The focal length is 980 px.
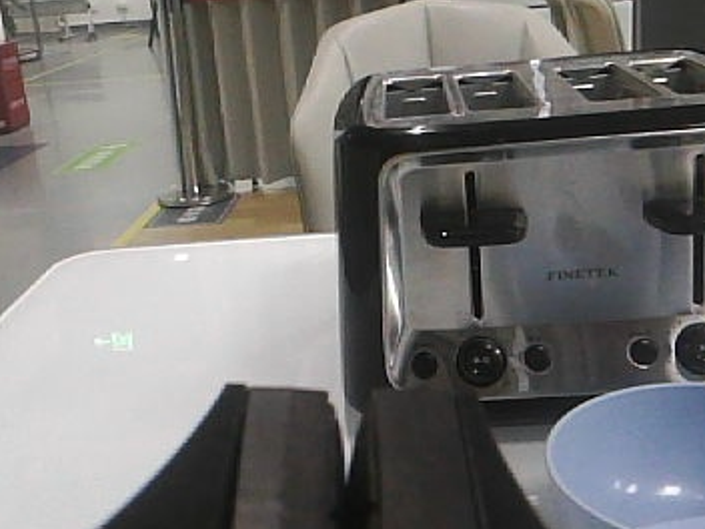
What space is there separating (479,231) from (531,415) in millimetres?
111

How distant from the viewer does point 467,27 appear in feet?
5.212

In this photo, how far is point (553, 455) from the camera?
418mm

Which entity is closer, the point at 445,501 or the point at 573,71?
the point at 445,501

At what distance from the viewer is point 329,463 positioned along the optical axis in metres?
0.100

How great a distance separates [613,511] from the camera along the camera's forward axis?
0.444m

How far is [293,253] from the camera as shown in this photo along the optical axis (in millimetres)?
906

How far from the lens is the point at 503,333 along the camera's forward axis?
0.531 m

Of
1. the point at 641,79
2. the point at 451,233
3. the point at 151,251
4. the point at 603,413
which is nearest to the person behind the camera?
the point at 603,413

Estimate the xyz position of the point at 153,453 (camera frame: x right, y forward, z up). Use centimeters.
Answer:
(-11.4, 56.7, -10.8)

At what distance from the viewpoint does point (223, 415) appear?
109 mm

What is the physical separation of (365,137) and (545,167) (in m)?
0.094

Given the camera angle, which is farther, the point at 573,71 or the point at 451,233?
the point at 573,71

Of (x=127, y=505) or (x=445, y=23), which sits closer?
(x=127, y=505)

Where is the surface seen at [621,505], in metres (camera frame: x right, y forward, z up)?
(0.121, 0.448, -0.109)

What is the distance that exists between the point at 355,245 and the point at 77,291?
413 mm

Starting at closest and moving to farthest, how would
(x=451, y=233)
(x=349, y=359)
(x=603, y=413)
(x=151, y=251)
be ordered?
(x=603, y=413), (x=451, y=233), (x=349, y=359), (x=151, y=251)

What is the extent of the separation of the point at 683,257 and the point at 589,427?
121 mm

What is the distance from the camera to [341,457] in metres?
0.104

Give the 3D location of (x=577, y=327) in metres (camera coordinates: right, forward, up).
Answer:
(0.121, 0.528, -0.034)

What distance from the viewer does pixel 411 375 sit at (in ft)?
1.755
